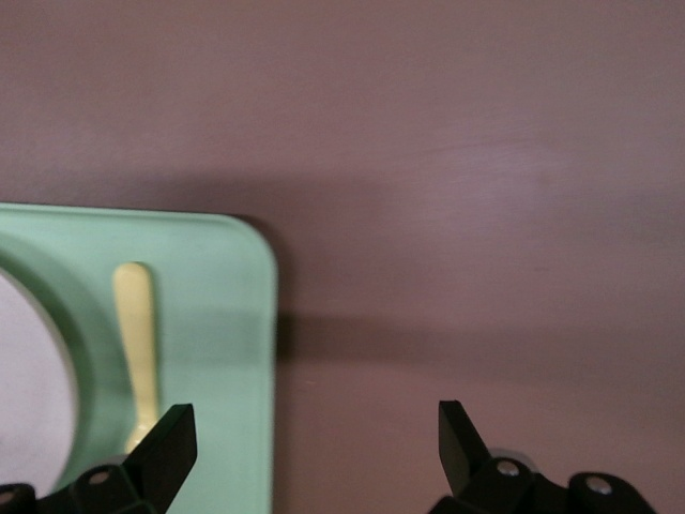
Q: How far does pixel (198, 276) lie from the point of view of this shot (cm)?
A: I'd say 25.1 cm.
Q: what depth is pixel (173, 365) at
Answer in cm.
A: Maybe 26.0 cm.
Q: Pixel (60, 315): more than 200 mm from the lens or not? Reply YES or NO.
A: YES
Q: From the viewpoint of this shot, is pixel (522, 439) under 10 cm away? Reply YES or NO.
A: NO
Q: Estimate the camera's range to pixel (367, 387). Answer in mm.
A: Pixel (367, 387) sits about 261 mm away.
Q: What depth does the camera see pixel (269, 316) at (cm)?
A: Around 25.3 cm.
